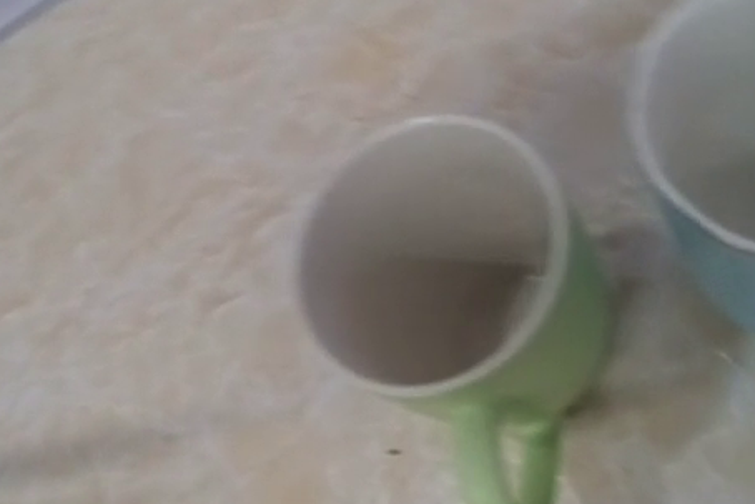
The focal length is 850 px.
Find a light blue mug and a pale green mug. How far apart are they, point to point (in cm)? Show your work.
Light blue mug: at (714, 133), depth ≈ 22.8 cm
Pale green mug: at (456, 288), depth ≈ 30.1 cm
Offset in the image plane ≈ 8.0 cm
Depth offset = 30.1 - 22.8 = 7.3 cm
Total distance = sqrt(offset in the image plane^2 + depth offset^2) = sqrt(8.0^2 + 7.3^2) = 10.8 cm
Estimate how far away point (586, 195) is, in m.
0.319
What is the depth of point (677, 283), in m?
0.291
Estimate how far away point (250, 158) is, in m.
0.407
